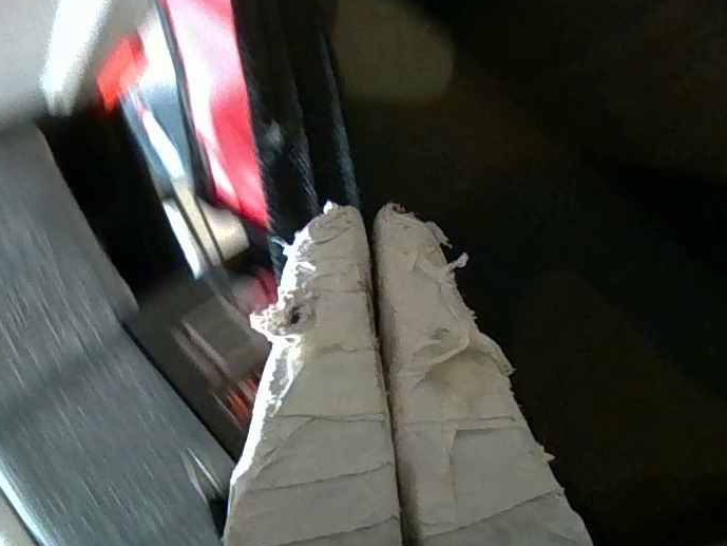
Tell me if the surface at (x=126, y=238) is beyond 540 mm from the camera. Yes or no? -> Yes.
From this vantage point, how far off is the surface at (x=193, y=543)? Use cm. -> Roughly 79 cm.
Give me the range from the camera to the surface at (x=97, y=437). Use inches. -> Roughly 29 in.
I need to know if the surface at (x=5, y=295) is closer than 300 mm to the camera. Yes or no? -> No.
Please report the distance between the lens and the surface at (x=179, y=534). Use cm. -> Roughly 79 cm.
